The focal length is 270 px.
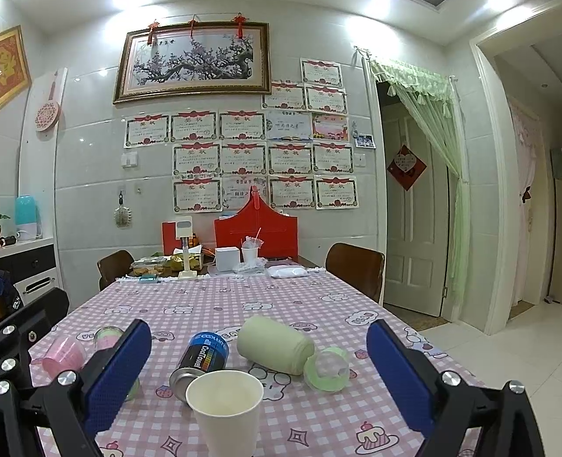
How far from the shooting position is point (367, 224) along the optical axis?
1.69 meters

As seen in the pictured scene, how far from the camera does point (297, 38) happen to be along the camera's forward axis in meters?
1.52

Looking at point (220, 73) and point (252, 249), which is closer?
point (252, 249)

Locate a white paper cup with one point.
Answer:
(227,415)

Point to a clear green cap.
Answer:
[327,369]

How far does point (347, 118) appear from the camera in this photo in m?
1.62

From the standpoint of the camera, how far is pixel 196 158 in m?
1.45

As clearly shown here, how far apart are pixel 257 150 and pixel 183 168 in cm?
43.5

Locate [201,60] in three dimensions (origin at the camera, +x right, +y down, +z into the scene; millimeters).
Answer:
(-466, -1053, 1394)

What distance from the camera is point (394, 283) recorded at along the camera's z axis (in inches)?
98.13

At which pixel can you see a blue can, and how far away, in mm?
(201,360), 304 mm

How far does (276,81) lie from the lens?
1.51 metres

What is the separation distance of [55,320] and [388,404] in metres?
0.37

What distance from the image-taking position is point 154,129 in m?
1.38

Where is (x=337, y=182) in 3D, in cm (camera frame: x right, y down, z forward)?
(34.9, -28.1, 162.8)

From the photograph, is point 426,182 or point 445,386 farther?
point 426,182

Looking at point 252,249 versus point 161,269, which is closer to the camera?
point 161,269

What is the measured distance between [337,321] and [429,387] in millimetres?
538

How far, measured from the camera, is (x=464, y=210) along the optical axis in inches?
73.18

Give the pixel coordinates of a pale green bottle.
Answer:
[275,349]

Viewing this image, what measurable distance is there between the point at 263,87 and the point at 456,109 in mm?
1652

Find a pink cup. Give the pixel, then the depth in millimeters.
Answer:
(60,356), 274 millimeters
